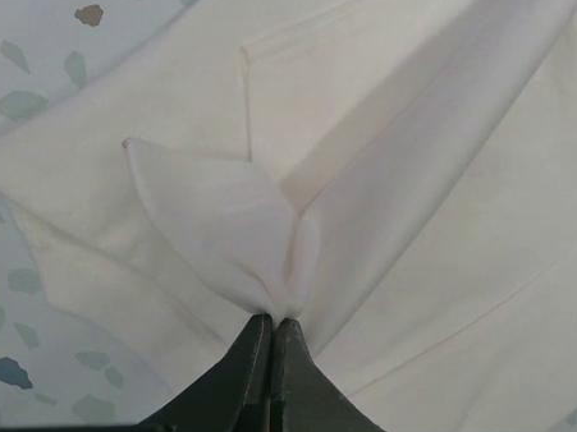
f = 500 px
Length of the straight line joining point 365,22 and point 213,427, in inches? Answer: 7.6 in
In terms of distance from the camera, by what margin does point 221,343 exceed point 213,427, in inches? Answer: 6.4 in
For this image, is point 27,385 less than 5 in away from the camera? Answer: no
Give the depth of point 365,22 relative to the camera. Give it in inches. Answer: 8.6 in
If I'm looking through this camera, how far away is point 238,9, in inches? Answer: 8.5 in
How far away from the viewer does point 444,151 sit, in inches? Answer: 8.5 in
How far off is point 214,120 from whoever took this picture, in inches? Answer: 8.7 in
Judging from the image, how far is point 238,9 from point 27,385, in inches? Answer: 7.7 in
